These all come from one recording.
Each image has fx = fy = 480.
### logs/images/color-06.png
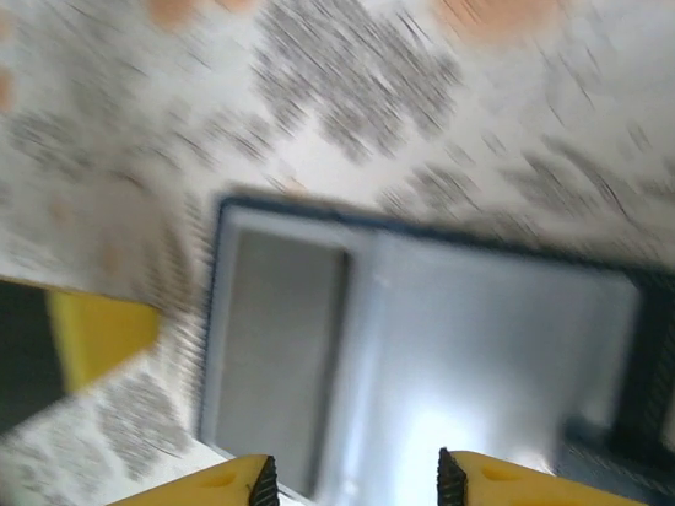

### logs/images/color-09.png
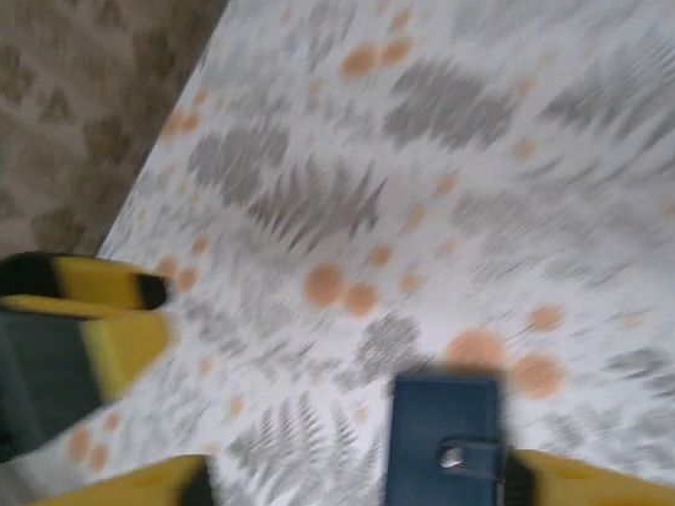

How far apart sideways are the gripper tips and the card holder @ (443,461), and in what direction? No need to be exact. 6 centimeters to the right.
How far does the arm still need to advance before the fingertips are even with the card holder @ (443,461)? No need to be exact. Approx. 16 centimeters.
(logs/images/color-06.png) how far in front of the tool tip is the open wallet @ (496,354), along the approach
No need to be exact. Approx. 4 centimeters.
